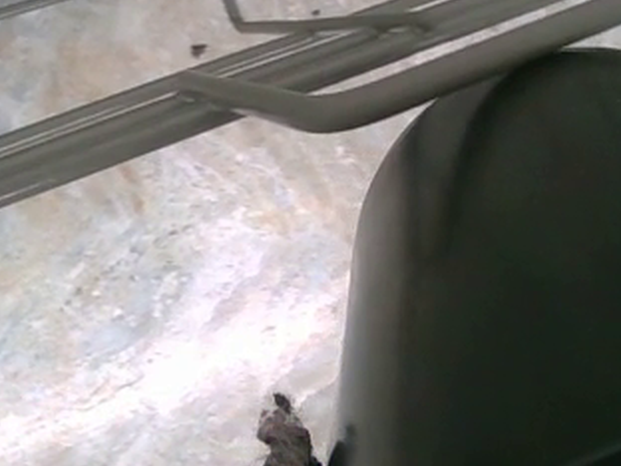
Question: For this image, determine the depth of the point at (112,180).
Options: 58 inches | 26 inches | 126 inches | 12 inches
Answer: 12 inches

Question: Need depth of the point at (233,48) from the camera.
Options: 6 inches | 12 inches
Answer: 12 inches

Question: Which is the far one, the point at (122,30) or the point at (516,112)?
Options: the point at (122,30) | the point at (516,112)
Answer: the point at (122,30)

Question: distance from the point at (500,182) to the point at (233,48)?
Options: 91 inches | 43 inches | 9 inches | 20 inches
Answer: 9 inches

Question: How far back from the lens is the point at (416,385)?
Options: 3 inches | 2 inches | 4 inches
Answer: 3 inches

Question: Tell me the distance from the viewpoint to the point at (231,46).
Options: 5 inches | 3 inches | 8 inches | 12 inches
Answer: 12 inches

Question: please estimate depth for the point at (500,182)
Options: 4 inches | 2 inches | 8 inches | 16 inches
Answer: 4 inches

